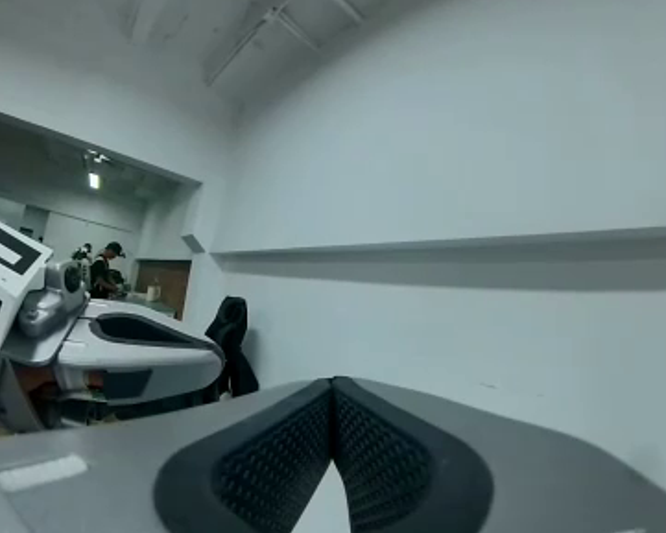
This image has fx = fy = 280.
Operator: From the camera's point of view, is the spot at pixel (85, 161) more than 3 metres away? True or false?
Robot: True
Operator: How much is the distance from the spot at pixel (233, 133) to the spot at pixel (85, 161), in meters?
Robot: 3.44 metres
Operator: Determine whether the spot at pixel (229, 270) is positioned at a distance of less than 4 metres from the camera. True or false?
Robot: True
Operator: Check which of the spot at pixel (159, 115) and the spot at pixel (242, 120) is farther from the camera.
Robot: The spot at pixel (242, 120)
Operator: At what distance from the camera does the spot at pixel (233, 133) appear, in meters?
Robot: 2.51 metres
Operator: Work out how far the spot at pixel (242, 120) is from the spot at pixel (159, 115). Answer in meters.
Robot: 0.77 metres
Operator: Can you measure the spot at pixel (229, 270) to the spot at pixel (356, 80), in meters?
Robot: 1.69 metres
